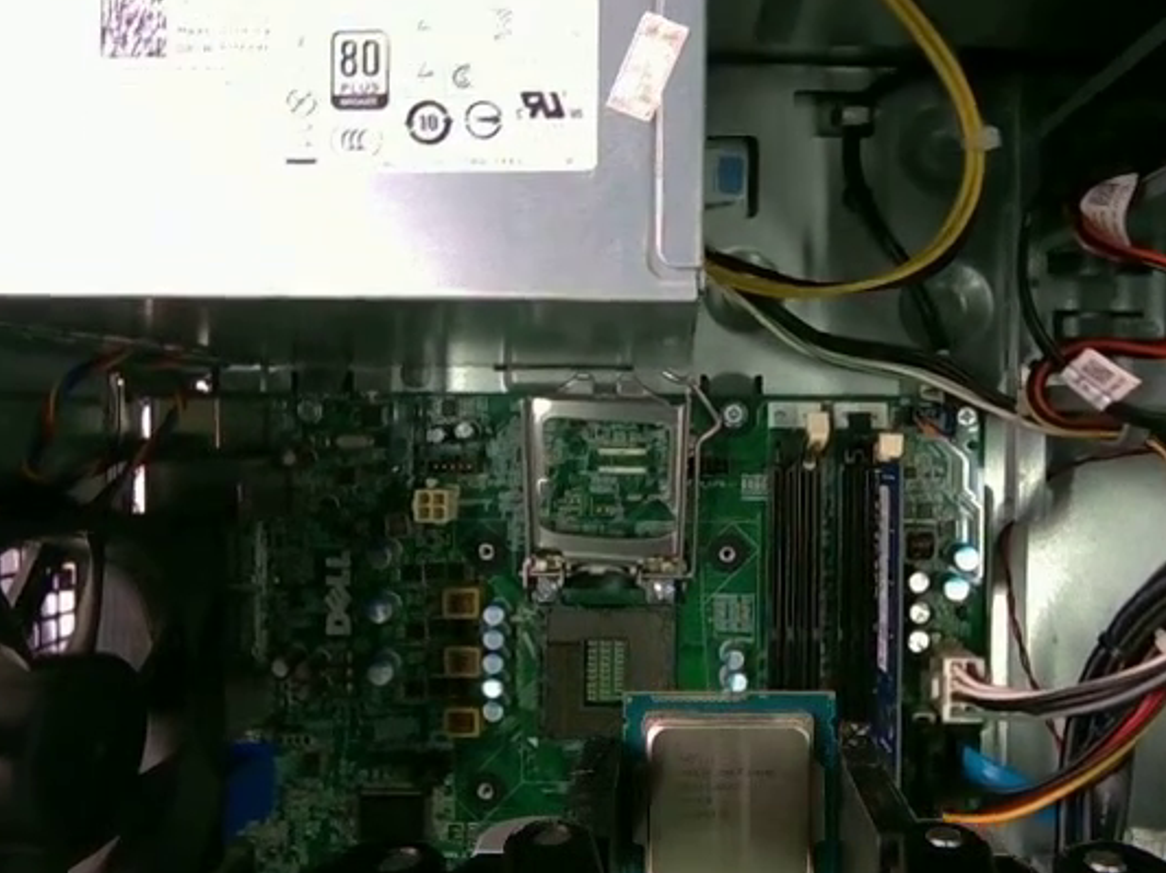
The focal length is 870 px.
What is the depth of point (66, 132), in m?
0.128
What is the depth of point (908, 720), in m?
0.258
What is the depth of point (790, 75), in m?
0.280
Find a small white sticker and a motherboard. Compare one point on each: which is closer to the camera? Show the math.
Small white sticker: at (659, 38), depth ≈ 12.8 cm
Motherboard: at (528, 604), depth ≈ 26.9 cm
Comparison: 12.8 < 26.9
Closer to the camera: small white sticker
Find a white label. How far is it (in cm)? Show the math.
Location: (1105, 202)
Edge pixels: (1104, 241), (1111, 178)
Apparent size = √((1111 - 1104)² + (241 - 178)²) = 63 px
Physical size ≈ 1.5 cm
Distance = focal length × physical size / apparent size = 870 × 1.5 / 63 = 20.7 cm
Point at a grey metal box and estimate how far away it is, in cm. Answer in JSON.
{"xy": [202, 180], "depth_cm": 12.8}
